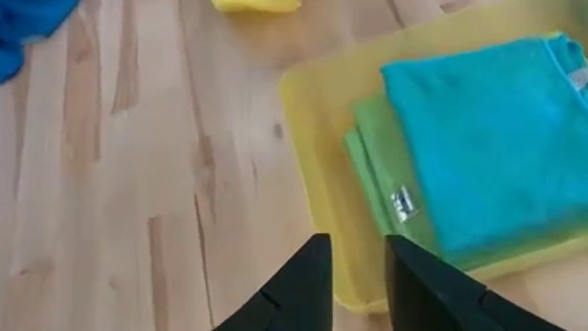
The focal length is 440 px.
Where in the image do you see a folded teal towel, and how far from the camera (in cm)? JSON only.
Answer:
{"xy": [512, 139], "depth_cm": 29.9}

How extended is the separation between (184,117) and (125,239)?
4.93 inches

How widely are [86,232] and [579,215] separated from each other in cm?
38.5

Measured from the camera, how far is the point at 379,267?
0.314 metres

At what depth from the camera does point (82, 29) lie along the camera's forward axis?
54.2 centimetres

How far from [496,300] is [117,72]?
19.26 inches

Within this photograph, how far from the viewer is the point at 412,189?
0.321 metres

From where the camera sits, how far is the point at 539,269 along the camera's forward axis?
0.285 meters

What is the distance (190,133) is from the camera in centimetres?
42.2

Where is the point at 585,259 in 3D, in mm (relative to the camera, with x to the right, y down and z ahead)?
(196, 63, 280)

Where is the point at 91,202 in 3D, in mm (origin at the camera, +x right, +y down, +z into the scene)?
(-182, 34, 412)

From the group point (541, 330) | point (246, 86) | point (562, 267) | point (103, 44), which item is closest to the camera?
point (541, 330)

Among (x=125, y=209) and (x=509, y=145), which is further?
(x=125, y=209)

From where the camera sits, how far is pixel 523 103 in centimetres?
30.9

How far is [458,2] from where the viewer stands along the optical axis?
414mm

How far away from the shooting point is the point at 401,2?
0.432m

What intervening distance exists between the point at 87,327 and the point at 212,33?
12.03 inches

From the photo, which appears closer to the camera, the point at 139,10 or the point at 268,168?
the point at 268,168
